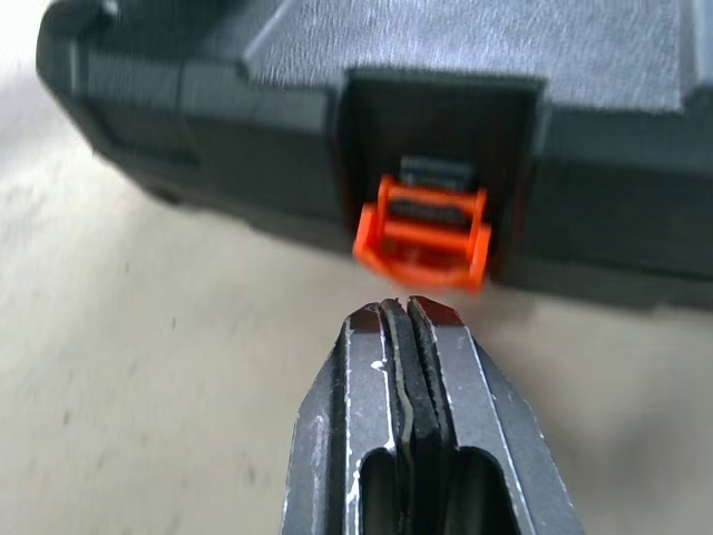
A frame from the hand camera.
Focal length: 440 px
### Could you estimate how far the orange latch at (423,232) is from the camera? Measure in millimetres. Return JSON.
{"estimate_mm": 93}

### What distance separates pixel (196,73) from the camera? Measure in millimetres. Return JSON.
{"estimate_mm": 96}

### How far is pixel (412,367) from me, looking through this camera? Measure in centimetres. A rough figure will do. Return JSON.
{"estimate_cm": 7}

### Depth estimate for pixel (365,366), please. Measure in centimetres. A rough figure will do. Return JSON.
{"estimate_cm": 7}

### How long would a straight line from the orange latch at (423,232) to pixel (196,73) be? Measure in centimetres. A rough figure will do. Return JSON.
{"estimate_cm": 6}

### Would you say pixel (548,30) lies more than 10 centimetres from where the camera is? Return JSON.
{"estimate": false}

